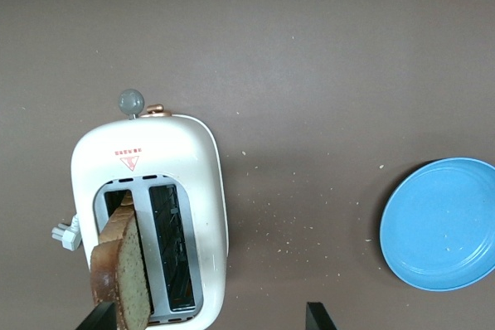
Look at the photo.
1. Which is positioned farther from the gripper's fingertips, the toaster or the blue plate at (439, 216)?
the blue plate
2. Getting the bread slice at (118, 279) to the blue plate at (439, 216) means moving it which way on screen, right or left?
right
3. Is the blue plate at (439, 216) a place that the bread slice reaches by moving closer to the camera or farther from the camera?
farther
